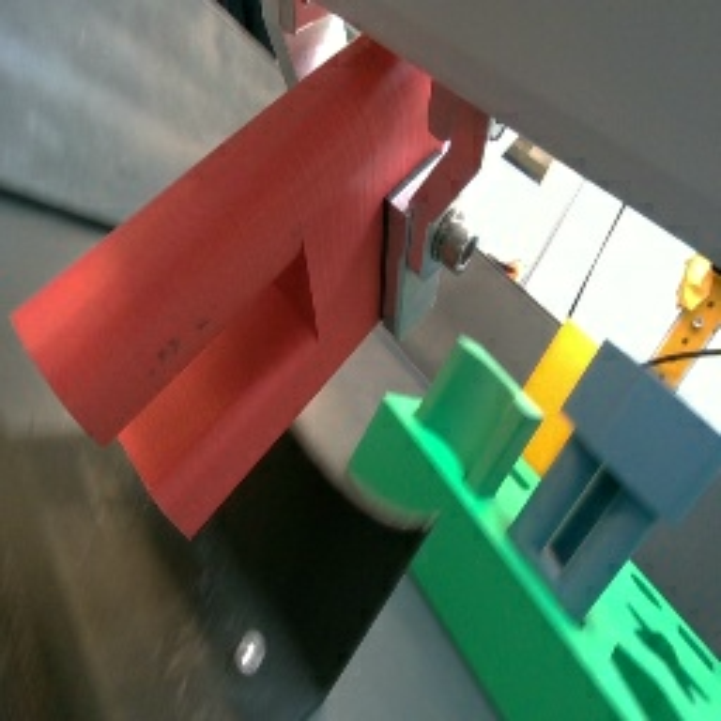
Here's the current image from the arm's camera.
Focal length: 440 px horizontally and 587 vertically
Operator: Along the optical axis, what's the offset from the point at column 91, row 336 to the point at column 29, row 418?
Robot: Around 4.0 in, I think.
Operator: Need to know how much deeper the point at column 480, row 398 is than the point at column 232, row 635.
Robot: Around 5.1 in, I think.
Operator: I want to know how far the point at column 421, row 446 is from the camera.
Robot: I'd say 10.7 in.
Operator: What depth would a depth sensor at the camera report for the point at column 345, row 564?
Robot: 6.4 in.
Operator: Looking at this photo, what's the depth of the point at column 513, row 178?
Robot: The point at column 513, row 178 sits about 85.5 in away.
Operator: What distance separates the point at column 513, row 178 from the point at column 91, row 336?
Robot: Close to 92.9 in.
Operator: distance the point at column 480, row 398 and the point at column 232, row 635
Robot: Approximately 7.5 in.
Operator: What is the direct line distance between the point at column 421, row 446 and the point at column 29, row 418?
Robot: Estimated: 7.8 in.
